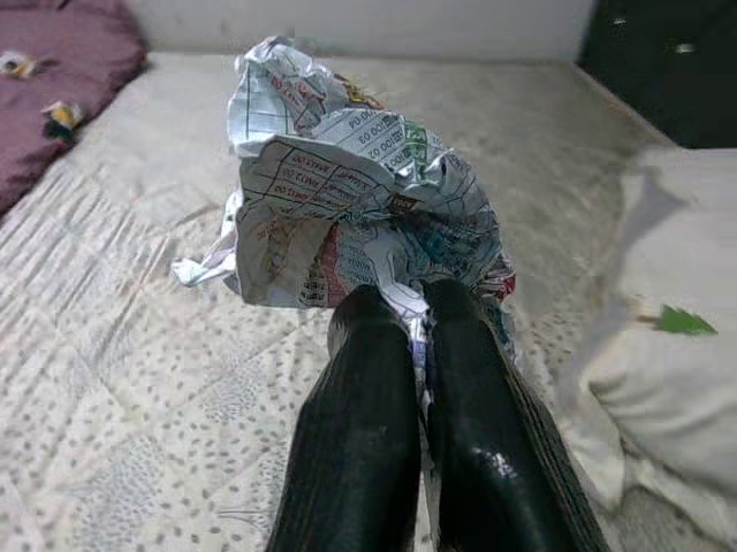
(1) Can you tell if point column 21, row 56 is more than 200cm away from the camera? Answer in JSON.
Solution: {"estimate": false}
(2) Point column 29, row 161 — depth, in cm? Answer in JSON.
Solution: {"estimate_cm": 77.1}
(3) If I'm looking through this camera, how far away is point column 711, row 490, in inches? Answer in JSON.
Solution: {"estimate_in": 15.2}
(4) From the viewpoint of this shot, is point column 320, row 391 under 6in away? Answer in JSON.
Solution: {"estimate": true}
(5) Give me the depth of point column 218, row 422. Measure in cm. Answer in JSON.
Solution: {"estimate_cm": 45.3}
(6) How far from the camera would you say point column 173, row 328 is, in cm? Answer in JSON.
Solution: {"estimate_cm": 54.0}
